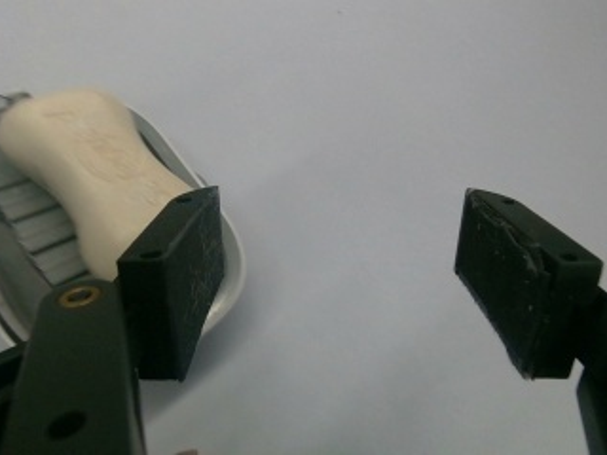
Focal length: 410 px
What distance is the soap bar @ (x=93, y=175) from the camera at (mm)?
150 mm
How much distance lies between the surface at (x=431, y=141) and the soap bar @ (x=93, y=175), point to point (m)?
0.191 m
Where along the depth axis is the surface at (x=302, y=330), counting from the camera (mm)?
197 mm
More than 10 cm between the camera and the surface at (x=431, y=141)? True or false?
true
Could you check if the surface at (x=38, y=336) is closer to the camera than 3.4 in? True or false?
true
